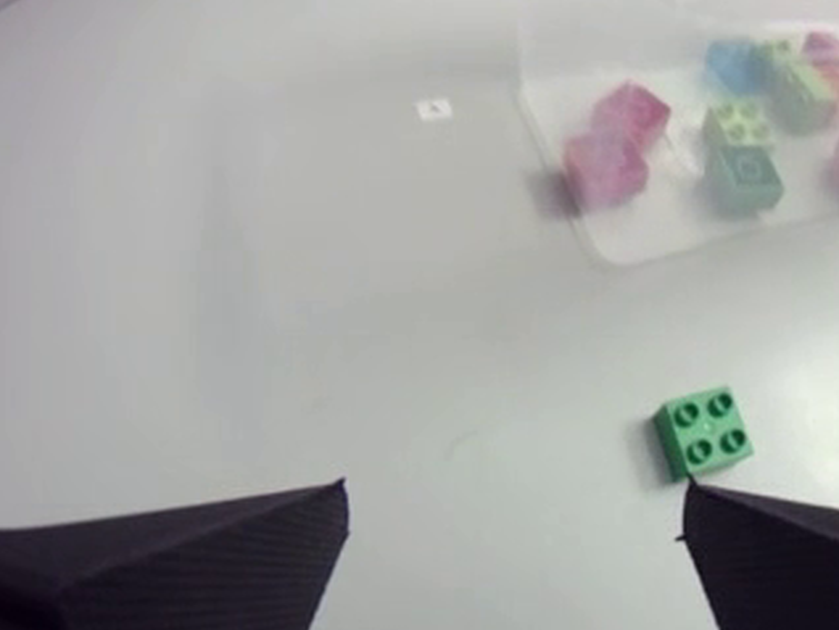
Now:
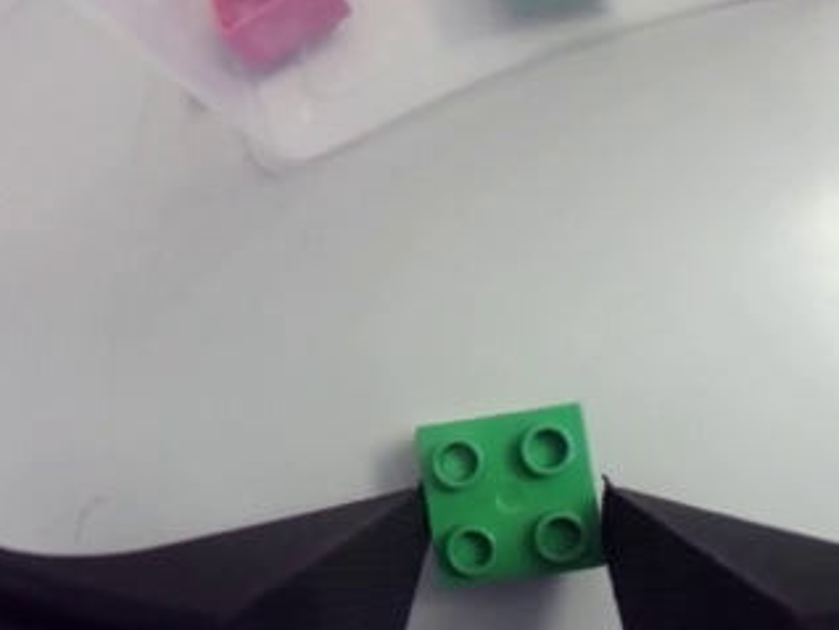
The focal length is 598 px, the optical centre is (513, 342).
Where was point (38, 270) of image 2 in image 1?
[409, 286]
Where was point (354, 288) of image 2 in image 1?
[646, 335]
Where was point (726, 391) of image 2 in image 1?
[812, 404]
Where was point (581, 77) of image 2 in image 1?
[746, 251]
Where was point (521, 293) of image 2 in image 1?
[724, 349]
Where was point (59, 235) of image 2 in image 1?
[430, 268]
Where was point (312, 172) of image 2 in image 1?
[618, 273]
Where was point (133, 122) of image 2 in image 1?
[487, 213]
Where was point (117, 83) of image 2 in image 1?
[466, 183]
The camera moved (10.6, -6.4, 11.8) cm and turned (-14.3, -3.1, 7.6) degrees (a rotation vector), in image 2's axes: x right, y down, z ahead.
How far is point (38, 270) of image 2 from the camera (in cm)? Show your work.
Same point in image 1: (409, 286)
Lens distortion: too large to triangulate
Estimated depth ≈ 14.1 cm
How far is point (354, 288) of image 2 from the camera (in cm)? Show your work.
Same point in image 1: (646, 335)
Lens distortion: small
With the camera's turn undone = (646, 335) rotated by (14.3, 3.1, -7.6) degrees = (674, 160)
Parallax in x = 674 - 354 = 320 px
Pixels from centre = 674 - 513 = 161 px
Depth = (focal length × move right - pixels from centre × move ahead) / parallax = (598 × 10.6 - 161 × 11.8) / 320 = (6338.8 - 1899.8) / 320 = 4439 / 320 = 13.9 cm
